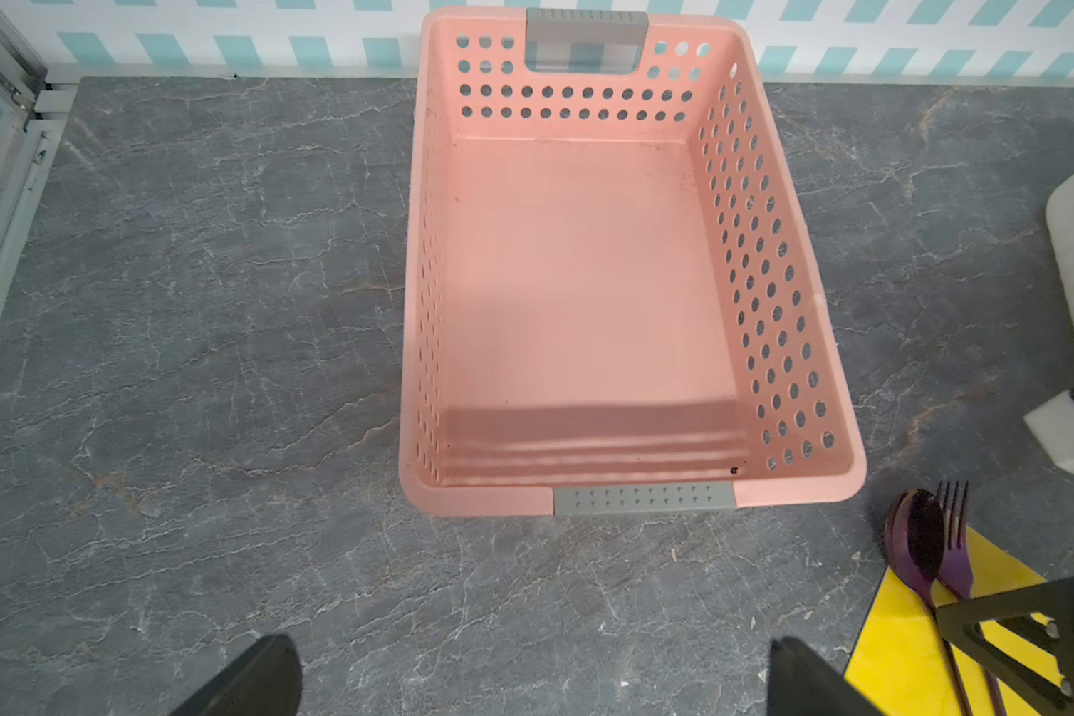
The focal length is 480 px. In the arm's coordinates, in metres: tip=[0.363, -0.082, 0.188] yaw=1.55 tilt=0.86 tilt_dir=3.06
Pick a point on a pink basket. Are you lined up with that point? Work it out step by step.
Pink basket: pixel (622, 370)
Where the gripper would land if it went straight down: (503, 631)
Error right in the picture ≈ 0.076 m
Error up in the picture ≈ 0.145 m
Picture right, in the arm's axes = (cos(yaw), sin(yaw)) = (cos(1.55), sin(1.55)) = (0.021, 1.000)
Picture up, in the arm's axes = (-sin(yaw), cos(yaw)) = (-1.000, 0.021)
Move = error right · picture right + error up · picture up = 0.076 · (0.021, 1.000) + 0.145 · (-1.000, 0.021) = (-0.143, 0.079) m
Goal = tip + move = (0.363, -0.082) + (-0.143, 0.079) = (0.220, -0.003) m
Length of the move = √((-0.143)² + 0.079²) = 0.163 m
Lined up (within 0.02 m)? 0.163 ≥ 0.02, so no
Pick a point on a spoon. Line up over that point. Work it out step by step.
Spoon: pixel (916, 537)
Where the gripper would land if it went straight down: (503, 631)
Error right in the picture ≈ 0.236 m
Error up in the picture ≈ 0.043 m
Picture right, in the arm's axes = (cos(yaw), sin(yaw)) = (cos(1.55), sin(1.55)) = (0.021, 1.000)
Picture up, in the arm's axes = (-sin(yaw), cos(yaw)) = (-1.000, 0.021)
Move = error right · picture right + error up · picture up = 0.236 · (0.021, 1.000) + 0.043 · (-1.000, 0.021) = (-0.038, 0.237) m
Goal = tip + move = (0.363, -0.082) + (-0.038, 0.237) = (0.325, 0.155) m
Length of the move = √((-0.038)² + 0.237²) = 0.240 m
Lined up before the move (within 0.02 m)? 0.240 ≥ 0.02, so no
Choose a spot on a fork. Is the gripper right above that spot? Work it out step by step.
Fork: pixel (954, 492)
Where the gripper would land if it went straight down: (503, 631)
Error right in the picture ≈ 0.268 m
Error up in the picture ≈ 0.067 m
Picture right, in the arm's axes = (cos(yaw), sin(yaw)) = (cos(1.55), sin(1.55)) = (0.021, 1.000)
Picture up, in the arm's axes = (-sin(yaw), cos(yaw)) = (-1.000, 0.021)
Move = error right · picture right + error up · picture up = 0.268 · (0.021, 1.000) + 0.067 · (-1.000, 0.021) = (-0.061, 0.269) m
Goal = tip + move = (0.363, -0.082) + (-0.061, 0.269) = (0.302, 0.187) m
Length of the move = √((-0.061)² + 0.269²) = 0.276 m
Lined up (within 0.02 m)? 0.276 ≥ 0.02, so no
